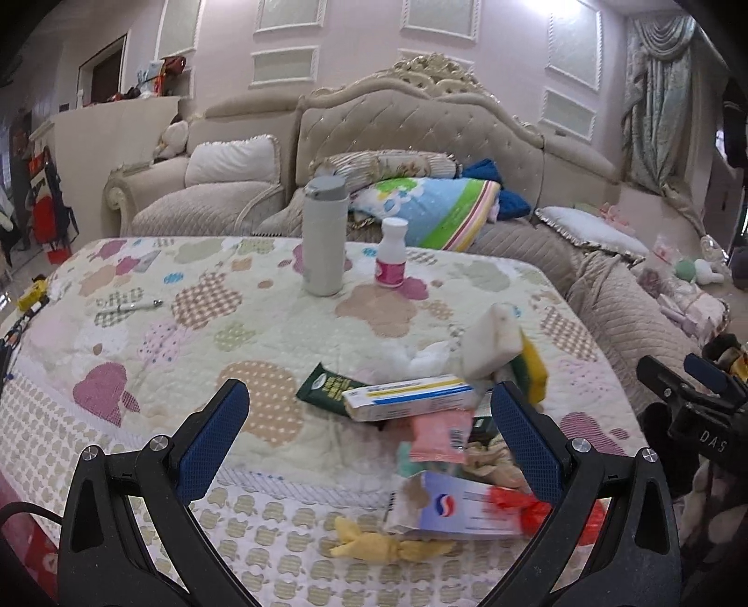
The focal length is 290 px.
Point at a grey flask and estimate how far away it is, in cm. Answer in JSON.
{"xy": [324, 236], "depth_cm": 38.1}
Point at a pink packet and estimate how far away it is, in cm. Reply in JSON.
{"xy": [442, 432], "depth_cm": 22.4}
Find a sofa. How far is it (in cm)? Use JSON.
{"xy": [421, 140], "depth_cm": 133.1}
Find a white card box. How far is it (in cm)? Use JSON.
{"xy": [463, 509], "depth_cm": 16.1}
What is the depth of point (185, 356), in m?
0.306
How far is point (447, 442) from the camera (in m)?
0.212
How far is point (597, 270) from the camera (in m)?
0.999
